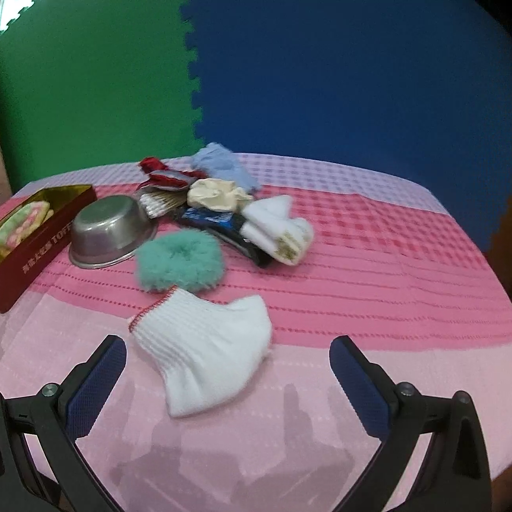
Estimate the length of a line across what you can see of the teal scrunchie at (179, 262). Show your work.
True span ≈ 8.6 cm
Edges: (135, 260), (223, 260)
Span in the image = 223 − 135 = 88 px
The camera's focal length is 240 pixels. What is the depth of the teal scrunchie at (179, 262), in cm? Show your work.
Distance from the camera = focal length × true span / span in the image = 240 × 8.6 / 88 = 23.5 cm
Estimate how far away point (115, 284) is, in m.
0.245
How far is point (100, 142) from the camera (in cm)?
55.6
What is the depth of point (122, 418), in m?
0.140
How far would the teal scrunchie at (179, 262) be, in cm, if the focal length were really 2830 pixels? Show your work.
Distance from the camera = focal length × true span / span in the image = 2830 × 8.6 / 88 = 276.6 cm
